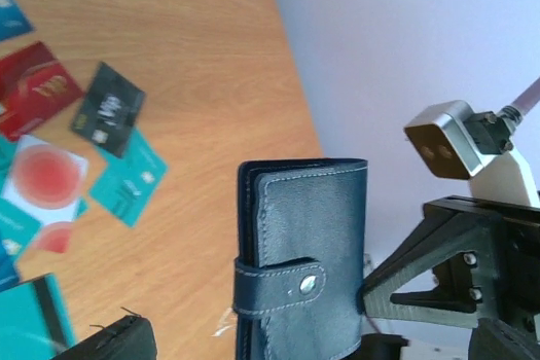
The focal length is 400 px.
Along the approach direction, how far must the gripper still advance to reach the blue card at (4,19)? Use a full sentence. -> Along where the gripper points, the separation between its tips and the blue card at (4,19) is 27.4 cm.
left or right of the gripper, the blue card at (4,19)? Use a full sentence. -> Compared with the jaws, the blue card at (4,19) is off to the left.
The blue card at (4,19): does the gripper go up or down in its camera picture to point straight at it? Use a full sentence. -> The gripper, to aim squarely at the blue card at (4,19), must move in the image up.
